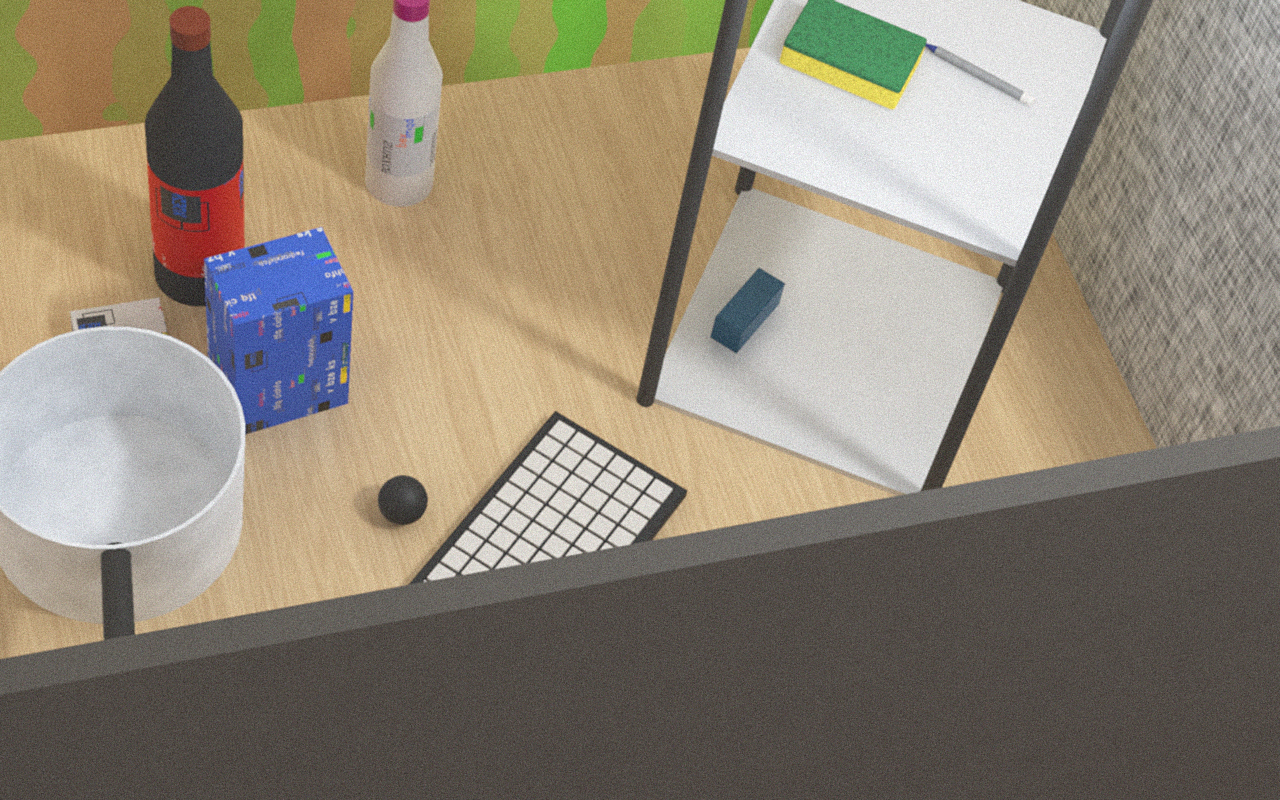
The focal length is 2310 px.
Order the spot at pixel <761, 8> and the pen located at <981, 74> by distance to the camera: which is closest?
Answer: pen located at <981, 74>
How far back is the block located at <747, 310> relative to the spot at pixel <300, 622>, as seen by the camera? Use feet. Number only.
Answer: 2.6
what depth is the pot located at <118, 475> at
Use feet. Number only.
Answer: 6.0
